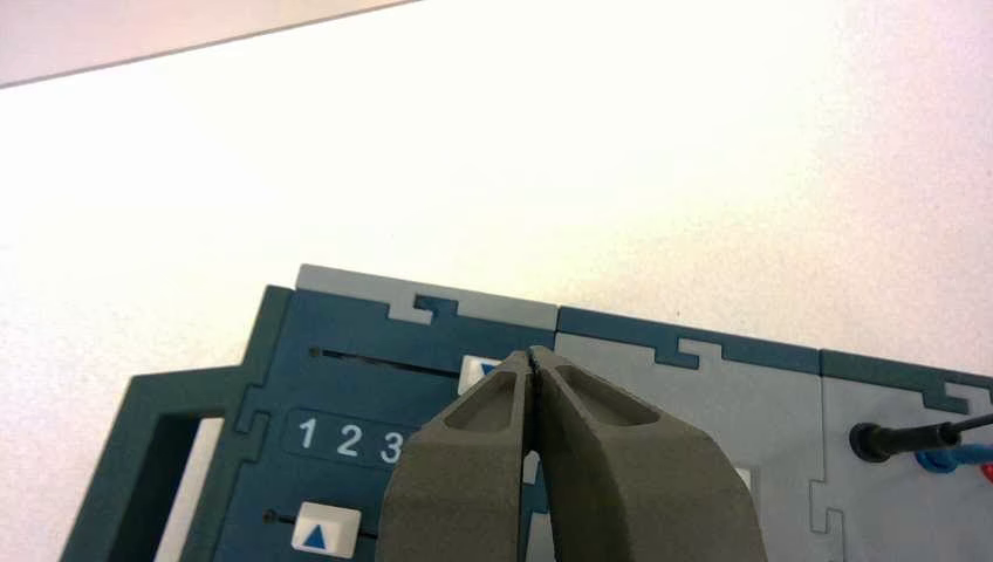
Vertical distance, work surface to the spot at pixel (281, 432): 87 millimeters
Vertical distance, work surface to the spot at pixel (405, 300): 87 millimeters
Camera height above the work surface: 270 millimeters
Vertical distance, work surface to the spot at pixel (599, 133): 0 millimeters
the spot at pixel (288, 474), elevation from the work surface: 87 millimeters
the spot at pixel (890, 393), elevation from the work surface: 87 millimeters
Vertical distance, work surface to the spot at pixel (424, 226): 0 millimeters
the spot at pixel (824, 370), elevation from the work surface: 86 millimeters
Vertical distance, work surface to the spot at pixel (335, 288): 87 millimeters
